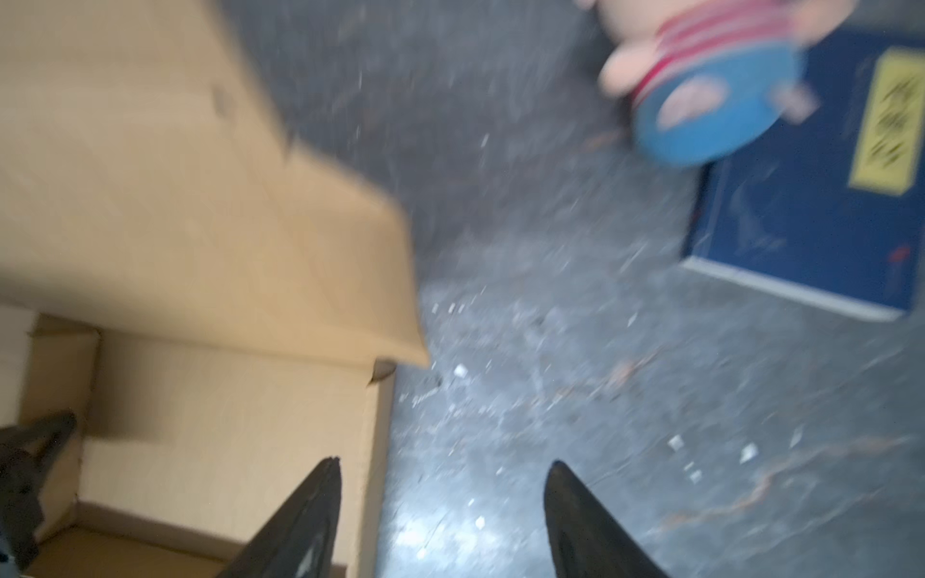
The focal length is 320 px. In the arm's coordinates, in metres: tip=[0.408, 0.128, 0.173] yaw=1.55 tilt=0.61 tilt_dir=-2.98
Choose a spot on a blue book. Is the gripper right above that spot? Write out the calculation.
Blue book: pixel (811, 215)
Going straight down, the gripper lands at: (464, 386)
Gap right in the picture ~ 0.241 m
Gap up in the picture ~ 0.114 m
Picture right, in the arm's axes = (cos(yaw), sin(yaw)) = (cos(1.55), sin(1.55)) = (0.021, 1.000)
Picture up, in the arm's axes = (-sin(yaw), cos(yaw)) = (-1.000, 0.021)
Move = gap right * picture right + gap up * picture up = 0.241 * (0.021, 1.000) + 0.114 * (-1.000, 0.021) = (-0.109, 0.243) m
Goal = tip + move = (0.408, 0.128) + (-0.109, 0.243) = (0.299, 0.371) m
Distance to move = sqrt((-0.109)**2 + 0.243**2) = 0.266 m
Lined up (within 0.02 m)? 0.266 >= 0.02, so no
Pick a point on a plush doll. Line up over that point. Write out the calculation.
Plush doll: pixel (705, 63)
Going straight down, the gripper lands at: (464, 386)
Gap right in the picture ~ 0.145 m
Gap up in the picture ~ 0.185 m
Picture right, in the arm's axes = (cos(yaw), sin(yaw)) = (cos(1.55), sin(1.55)) = (0.021, 1.000)
Picture up, in the arm's axes = (-sin(yaw), cos(yaw)) = (-1.000, 0.021)
Move = gap right * picture right + gap up * picture up = 0.145 * (0.021, 1.000) + 0.185 * (-1.000, 0.021) = (-0.182, 0.149) m
Goal = tip + move = (0.408, 0.128) + (-0.182, 0.149) = (0.226, 0.277) m
Distance to move = sqrt((-0.182)**2 + 0.149**2) = 0.235 m
Already lined up (within 0.02 m)? 0.235 >= 0.02, so no
